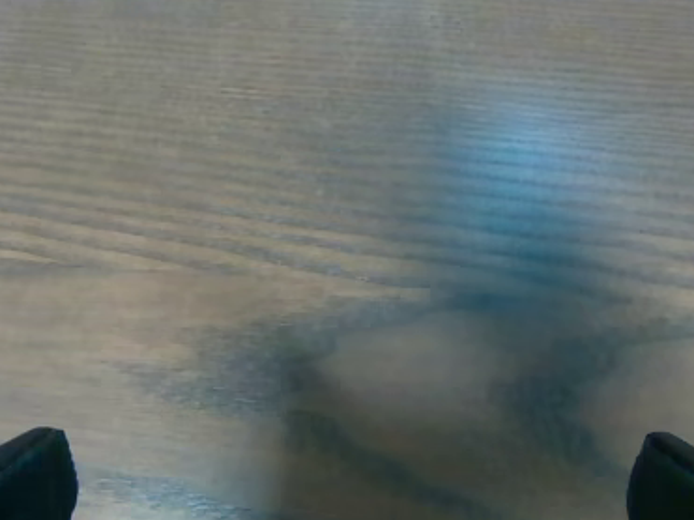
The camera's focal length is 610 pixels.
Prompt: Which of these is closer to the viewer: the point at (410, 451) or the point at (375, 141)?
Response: In the comparison between the point at (410, 451) and the point at (375, 141), the closer to the camera is the point at (410, 451).

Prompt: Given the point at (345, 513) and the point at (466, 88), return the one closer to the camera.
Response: The nearer to the camera, of the point at (345, 513) and the point at (466, 88), is the point at (345, 513).

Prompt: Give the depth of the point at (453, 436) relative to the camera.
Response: Along the camera's viewing axis, the point at (453, 436) is 18.9 centimeters out.

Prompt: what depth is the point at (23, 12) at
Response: From where the picture was taken, the point at (23, 12) is about 27.1 centimeters away.

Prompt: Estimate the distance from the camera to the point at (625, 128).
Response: The distance from the camera to the point at (625, 128) is 22.9 centimeters.

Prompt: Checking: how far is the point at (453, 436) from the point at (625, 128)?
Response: A straight line from the point at (453, 436) to the point at (625, 128) would be 13.4 centimeters long.

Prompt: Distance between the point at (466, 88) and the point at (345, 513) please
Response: As the crow flies, the point at (466, 88) to the point at (345, 513) is 16.2 centimeters.

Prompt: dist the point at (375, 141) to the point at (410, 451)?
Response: A string stretched from the point at (375, 141) to the point at (410, 451) would measure 11.4 centimeters.

